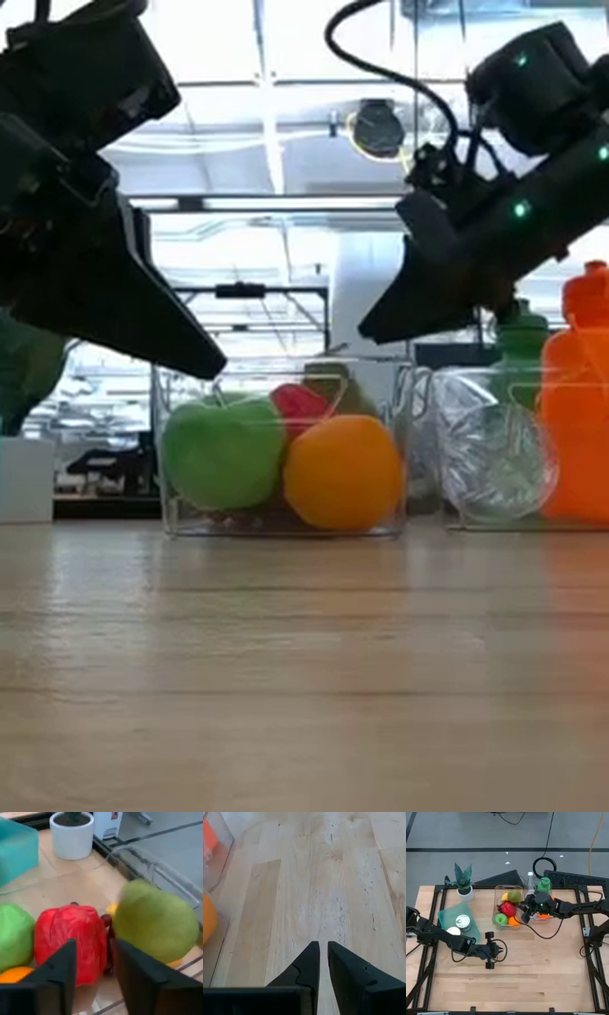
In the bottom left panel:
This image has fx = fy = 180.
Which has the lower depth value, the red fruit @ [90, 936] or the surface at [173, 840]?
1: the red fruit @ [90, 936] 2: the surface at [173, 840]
1
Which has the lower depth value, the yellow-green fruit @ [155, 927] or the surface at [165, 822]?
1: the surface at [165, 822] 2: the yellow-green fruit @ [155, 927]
2
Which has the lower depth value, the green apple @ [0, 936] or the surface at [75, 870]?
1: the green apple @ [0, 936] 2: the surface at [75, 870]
1
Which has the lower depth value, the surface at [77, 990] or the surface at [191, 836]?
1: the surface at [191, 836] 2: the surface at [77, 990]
2
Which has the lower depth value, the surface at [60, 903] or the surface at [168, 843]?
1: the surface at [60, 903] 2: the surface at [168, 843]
1
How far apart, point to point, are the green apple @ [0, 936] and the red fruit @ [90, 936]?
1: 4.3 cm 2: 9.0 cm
2
